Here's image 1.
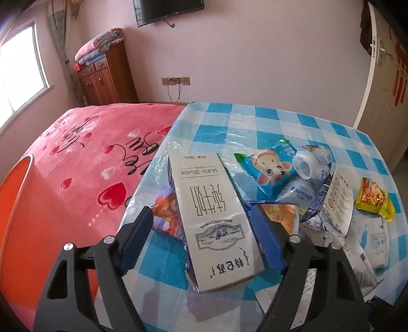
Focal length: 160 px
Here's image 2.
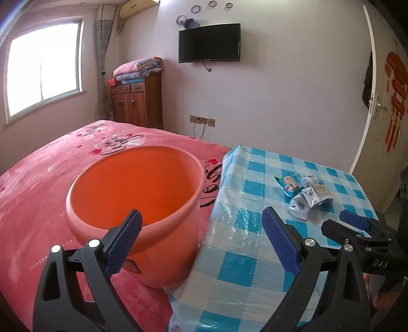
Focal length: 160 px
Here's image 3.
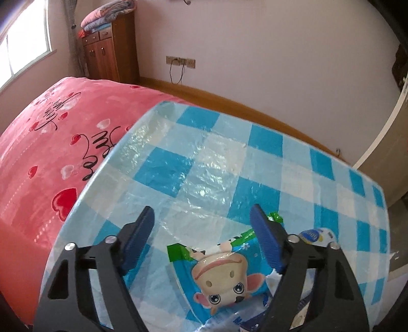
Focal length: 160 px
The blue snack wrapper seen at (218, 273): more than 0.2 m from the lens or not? No
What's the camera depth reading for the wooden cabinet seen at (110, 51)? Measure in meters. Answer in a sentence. Its depth is about 1.123 m.
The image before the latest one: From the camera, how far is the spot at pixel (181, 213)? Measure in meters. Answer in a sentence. The camera is 0.149 m from the spot at pixel (181, 213).
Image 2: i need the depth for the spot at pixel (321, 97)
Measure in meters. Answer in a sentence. I'd say 1.026 m.
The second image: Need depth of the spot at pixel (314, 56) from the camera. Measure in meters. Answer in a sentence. I'd estimate 0.867 m.
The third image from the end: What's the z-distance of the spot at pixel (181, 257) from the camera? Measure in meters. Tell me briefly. Roughly 0.146 m from the viewpoint.
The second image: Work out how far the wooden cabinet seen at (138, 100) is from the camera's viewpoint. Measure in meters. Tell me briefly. 1.794 m from the camera.
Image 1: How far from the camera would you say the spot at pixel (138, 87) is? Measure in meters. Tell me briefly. Somewhere near 1.689 m.
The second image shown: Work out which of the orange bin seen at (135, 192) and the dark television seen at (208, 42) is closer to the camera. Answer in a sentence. The orange bin is closest.
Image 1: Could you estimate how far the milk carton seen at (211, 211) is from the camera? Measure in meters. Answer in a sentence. The milk carton seen at (211, 211) sits about 0.122 m away.
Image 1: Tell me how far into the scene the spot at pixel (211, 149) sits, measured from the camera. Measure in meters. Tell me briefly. Estimated at 0.255 m.
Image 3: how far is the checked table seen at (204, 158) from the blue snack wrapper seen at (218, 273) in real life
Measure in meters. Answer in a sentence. They're about 0.134 m apart.
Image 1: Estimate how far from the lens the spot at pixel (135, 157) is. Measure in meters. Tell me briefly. About 0.437 m.
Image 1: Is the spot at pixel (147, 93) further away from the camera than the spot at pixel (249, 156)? Yes
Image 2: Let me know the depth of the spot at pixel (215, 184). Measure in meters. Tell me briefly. Close to 0.575 m.
